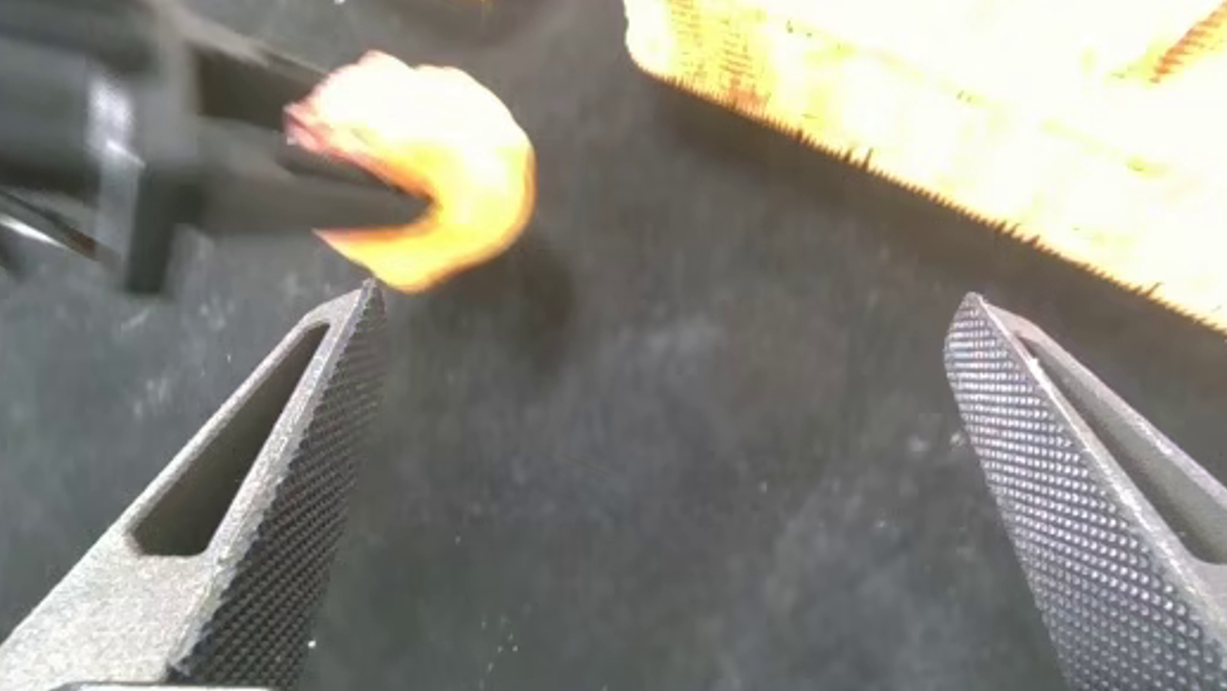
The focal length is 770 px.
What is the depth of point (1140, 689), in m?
0.083
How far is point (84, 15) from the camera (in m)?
0.182
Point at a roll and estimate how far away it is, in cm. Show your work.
Location: (426, 169)
Edge pixels: (360, 60), (464, 268)
Span in pixels = sqrt((464 - 360)^2 + (268 - 60)^2) = 233 px
True span ≈ 7.6 cm
Depth = focal length * true span / span in pixels = 770 * 7.6 / 233 = 25.1 cm
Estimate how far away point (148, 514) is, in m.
0.086
